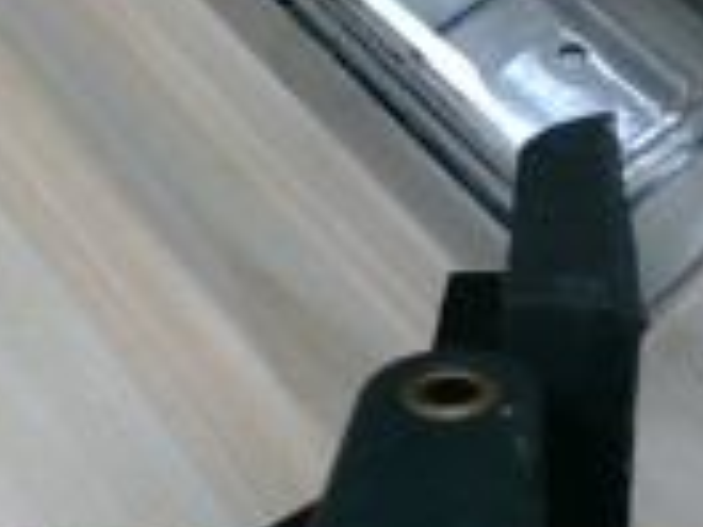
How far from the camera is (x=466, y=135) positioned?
0.128 m

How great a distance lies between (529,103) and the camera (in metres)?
0.193

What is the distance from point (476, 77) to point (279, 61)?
0.113ft

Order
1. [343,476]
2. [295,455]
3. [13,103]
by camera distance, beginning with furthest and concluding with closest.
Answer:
[13,103], [295,455], [343,476]

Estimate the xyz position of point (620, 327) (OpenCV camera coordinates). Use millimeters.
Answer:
(17, 4, 74)

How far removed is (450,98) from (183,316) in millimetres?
70

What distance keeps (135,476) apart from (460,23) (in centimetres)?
9.0

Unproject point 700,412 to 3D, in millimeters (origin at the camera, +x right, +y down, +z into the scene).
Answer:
(51, 22, 167)

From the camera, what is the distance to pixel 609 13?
198 mm

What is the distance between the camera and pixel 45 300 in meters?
0.192

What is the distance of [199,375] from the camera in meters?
0.183

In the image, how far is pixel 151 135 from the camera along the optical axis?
0.203 m

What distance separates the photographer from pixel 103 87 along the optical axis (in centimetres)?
20.8

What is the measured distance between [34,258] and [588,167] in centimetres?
12.3

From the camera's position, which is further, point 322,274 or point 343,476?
point 322,274

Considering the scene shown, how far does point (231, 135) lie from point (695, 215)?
82 mm

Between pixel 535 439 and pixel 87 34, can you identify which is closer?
pixel 535 439

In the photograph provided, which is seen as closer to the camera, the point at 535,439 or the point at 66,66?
the point at 535,439

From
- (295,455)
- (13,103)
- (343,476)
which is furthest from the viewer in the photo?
(13,103)

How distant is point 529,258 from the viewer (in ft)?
0.264

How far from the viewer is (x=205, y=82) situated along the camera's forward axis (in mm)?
206

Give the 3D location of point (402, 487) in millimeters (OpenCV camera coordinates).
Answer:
(3, 12, 64)

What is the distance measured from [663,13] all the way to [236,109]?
76 mm
